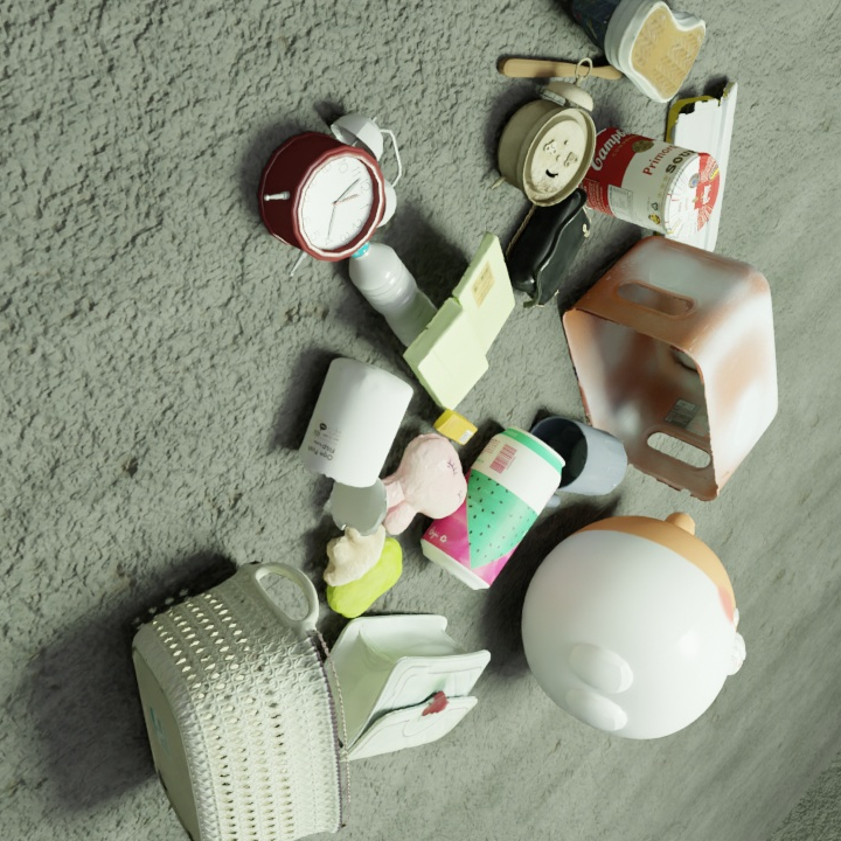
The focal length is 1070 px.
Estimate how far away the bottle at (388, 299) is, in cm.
93.4
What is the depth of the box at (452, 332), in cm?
99.2
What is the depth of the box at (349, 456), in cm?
95.6
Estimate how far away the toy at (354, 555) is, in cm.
105.1
